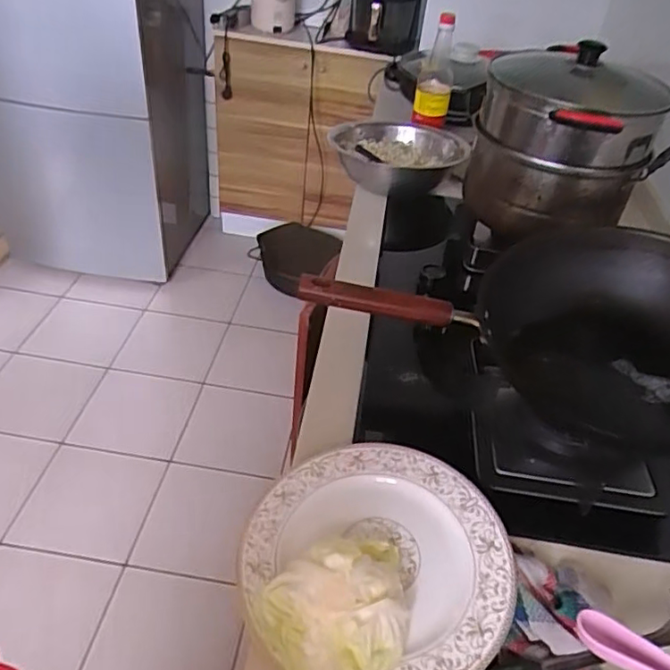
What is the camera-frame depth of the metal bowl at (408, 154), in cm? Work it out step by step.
Opposite edges: (331, 147), (471, 147)
Real span across the view ≈ 28.5 cm
Span in the image = 471 - 331 = 140 px
Focal length ≈ 590 px
Distance = focal length × real span / span in the image = 590 × 28.5 / 140 = 120.1 cm
